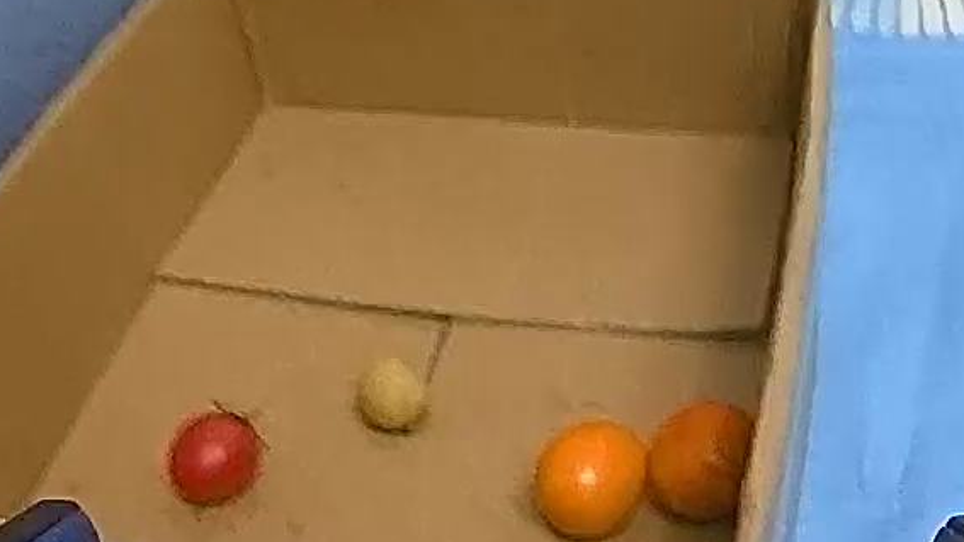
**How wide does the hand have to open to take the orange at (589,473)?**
I'd say 0.035 m.

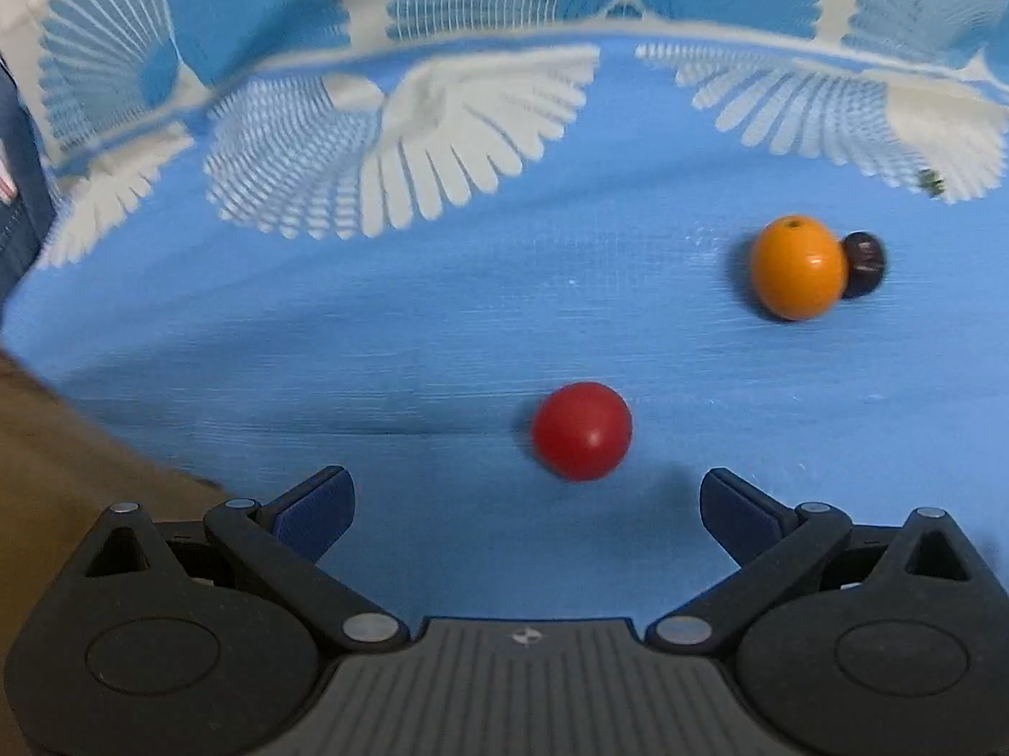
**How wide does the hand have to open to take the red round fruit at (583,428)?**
I'd say 0.031 m.

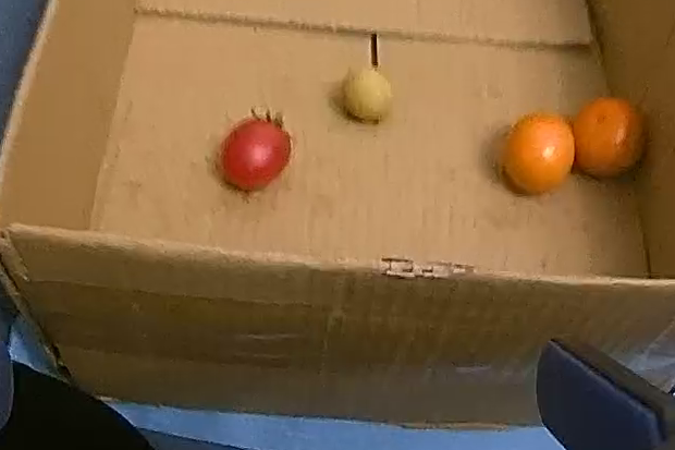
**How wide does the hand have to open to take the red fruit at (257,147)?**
I'd say 0.037 m.

